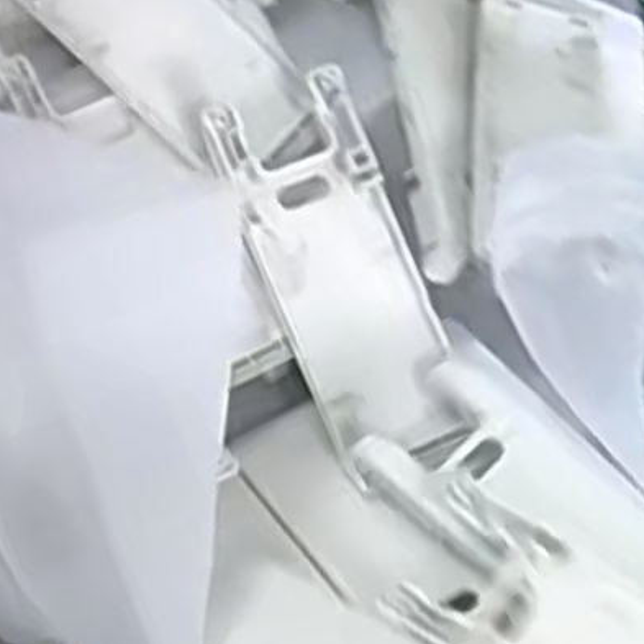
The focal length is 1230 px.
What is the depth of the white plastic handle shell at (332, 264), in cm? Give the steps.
Edge pixels: (304, 80), (454, 451)
Physical size ≈ 10.4 cm
Size in pixels = √((454 − 304)² + (451 − 80)²) = 400 px
Distance from the camera = focal length × physical size / size in pixels = 1230 × 10.4 / 400 = 32.0 cm
